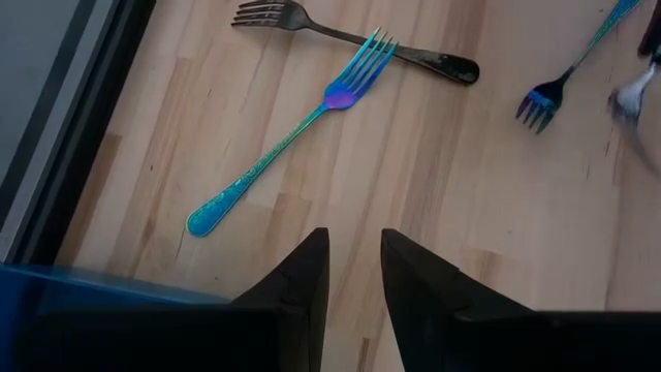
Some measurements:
Hand cam up/down from the tool axis for the blue fork at (340, 97) = up
vertical aim offset for the dark grey fork at (351, 40), gripper frame (inches; count down as positive) = -3
